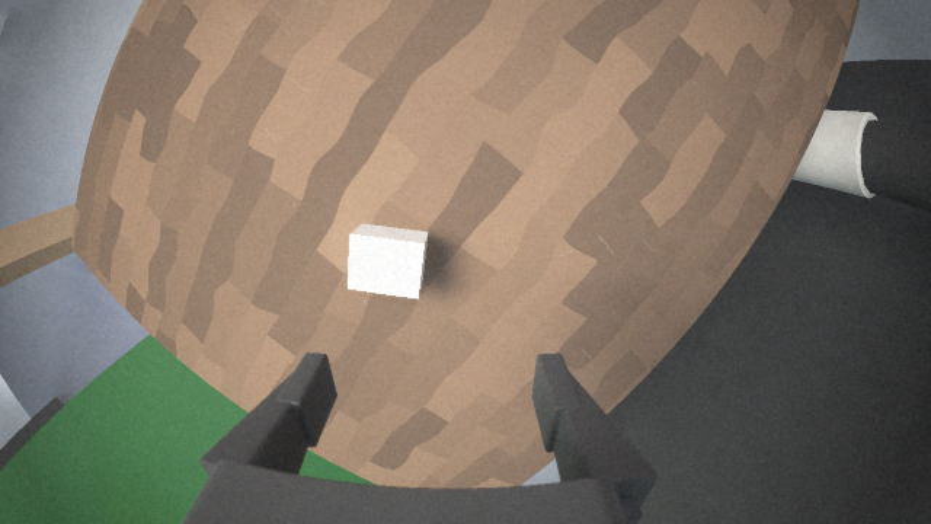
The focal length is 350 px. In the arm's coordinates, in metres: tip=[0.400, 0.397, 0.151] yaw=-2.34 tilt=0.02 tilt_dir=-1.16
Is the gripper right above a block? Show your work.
Block: pixel (387, 259)
Spot straight below the gripper: (444, 258)
Gap right in the picture: about -0.030 m
Gap up in the picture: about 0.008 m
Picture right, in the arm's axes = (cos(yaw), sin(yaw)) = (cos(-2.34), sin(-2.34)) = (-0.696, -0.718)
Picture up, in the arm's axes = (-sin(yaw), cos(yaw)) = (0.718, -0.696)
Move = gap right * picture right + gap up * picture up = -0.030 * (-0.696, -0.718) + 0.008 * (0.718, -0.696) = (0.027, 0.016) m
Goal = tip + move = (0.400, 0.397) + (0.027, 0.016) = (0.427, 0.413) m
Length of the move = sqrt(0.027^2 + 0.016^2) = 0.031 m
Lined up (within 0.02 m)? 0.031 >= 0.02, so no
